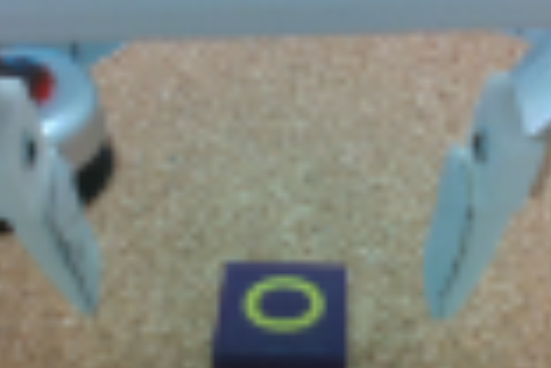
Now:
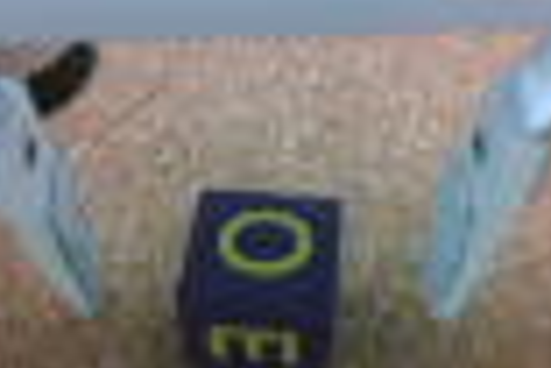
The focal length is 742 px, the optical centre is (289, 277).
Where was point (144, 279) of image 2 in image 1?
[173, 347]
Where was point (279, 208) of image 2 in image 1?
[292, 274]
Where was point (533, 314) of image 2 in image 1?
[514, 357]
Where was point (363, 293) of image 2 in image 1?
[367, 348]
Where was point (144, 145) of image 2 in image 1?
[163, 232]
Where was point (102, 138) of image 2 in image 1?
[126, 228]
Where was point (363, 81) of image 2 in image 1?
[349, 168]
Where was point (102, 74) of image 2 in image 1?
[122, 174]
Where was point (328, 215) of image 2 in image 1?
[336, 277]
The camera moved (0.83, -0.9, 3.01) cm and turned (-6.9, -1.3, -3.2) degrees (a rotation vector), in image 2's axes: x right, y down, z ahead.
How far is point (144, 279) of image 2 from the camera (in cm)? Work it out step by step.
In image 1: (173, 347)
Lens distortion: small
With the camera's turn undone = (173, 347) rotated by (6.9, 1.3, 3.2) degrees = (189, 251)
Disparity in x = 189 - 144 = 45 px
Pixels from centre = 189 - 289 = -100 px
Depth = (focal length × move right - pixels from centre × move ahead) / disparity = (742 × 0.83 - (-100) × 3.01) / 45 = (615.86 - (-301)) / 45 = 916.86 / 45 = 20.4 cm
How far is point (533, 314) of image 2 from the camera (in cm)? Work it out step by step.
In image 1: (514, 357)
Lens distortion: small
With the camera's turn undone = (514, 357) rotated by (6.9, 1.3, 3.2) degrees = (529, 281)
Disparity in y = 281 - 314 = -33 px
Pixels from centre = 281 - 277 = 4 px
Depth = (focal length × move down - pixels from centre × move ahead) / disparity = (742 × (-0.9) - 4 × 3.01) / (-33) = (-667.8 - 12.04) / (-33) = -679.84 / (-33) = 20.6 cm
